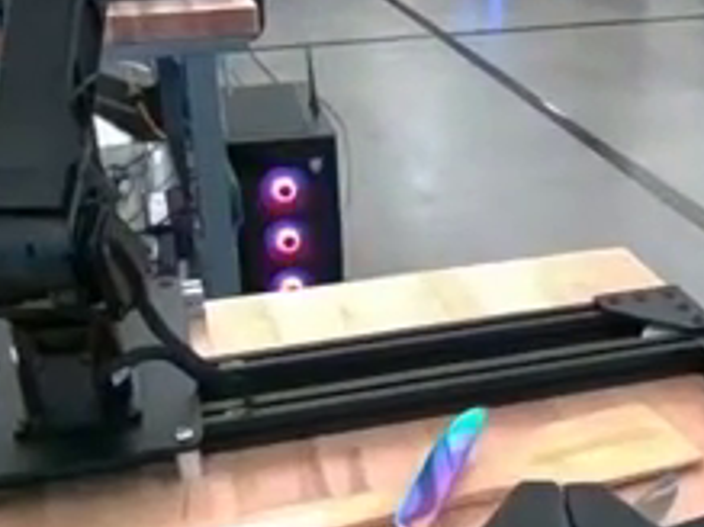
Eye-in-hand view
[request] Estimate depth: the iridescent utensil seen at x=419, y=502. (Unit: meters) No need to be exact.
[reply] I'd say 0.50 m.
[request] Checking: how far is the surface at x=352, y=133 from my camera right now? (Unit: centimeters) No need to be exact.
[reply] 396 cm from the camera.
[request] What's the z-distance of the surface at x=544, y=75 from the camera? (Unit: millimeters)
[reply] Depth: 4582 mm.
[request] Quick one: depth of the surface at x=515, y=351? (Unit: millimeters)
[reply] That's 654 mm.
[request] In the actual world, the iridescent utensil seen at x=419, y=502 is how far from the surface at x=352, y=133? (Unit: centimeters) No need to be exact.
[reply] About 351 cm apart.
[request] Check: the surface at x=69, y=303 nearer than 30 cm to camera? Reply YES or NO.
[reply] NO.
